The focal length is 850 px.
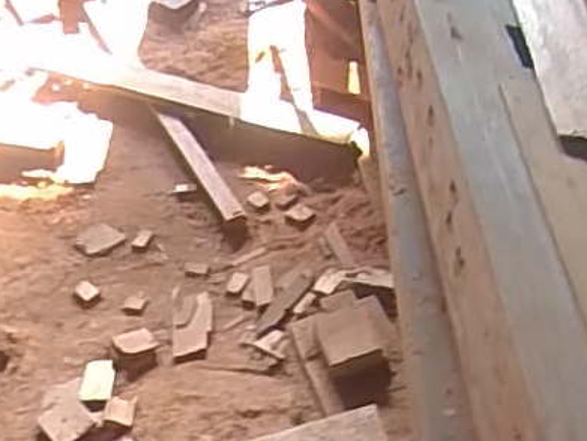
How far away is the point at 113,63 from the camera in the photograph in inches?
49.21

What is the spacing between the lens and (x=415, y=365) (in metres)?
0.454

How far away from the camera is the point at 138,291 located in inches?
36.19

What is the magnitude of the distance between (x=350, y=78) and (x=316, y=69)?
8.2 centimetres

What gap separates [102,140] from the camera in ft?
3.703

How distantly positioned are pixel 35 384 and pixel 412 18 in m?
0.515

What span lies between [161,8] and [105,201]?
0.436 meters

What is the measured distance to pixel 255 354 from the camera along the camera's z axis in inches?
32.68

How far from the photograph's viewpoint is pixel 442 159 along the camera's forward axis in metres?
0.493

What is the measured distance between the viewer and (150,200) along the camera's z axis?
1.014m

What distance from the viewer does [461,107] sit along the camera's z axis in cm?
49.8

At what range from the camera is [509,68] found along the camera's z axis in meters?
0.548

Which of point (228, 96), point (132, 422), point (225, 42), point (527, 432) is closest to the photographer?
point (527, 432)

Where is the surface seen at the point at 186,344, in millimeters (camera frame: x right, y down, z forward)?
(-105, 123, 852)

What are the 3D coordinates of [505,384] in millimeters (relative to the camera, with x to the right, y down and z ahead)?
(96, 74, 380)

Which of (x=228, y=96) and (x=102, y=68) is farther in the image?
(x=102, y=68)

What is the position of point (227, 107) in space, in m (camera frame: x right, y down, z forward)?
(-0.084, -0.144, 1.087)

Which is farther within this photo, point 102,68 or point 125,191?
point 102,68

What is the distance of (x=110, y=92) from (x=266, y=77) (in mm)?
211

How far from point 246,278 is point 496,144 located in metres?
0.465

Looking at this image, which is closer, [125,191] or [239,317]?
[239,317]

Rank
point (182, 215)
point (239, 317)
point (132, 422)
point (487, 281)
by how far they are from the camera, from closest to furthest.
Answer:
point (487, 281) < point (132, 422) < point (239, 317) < point (182, 215)

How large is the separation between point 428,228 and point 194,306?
0.444 m
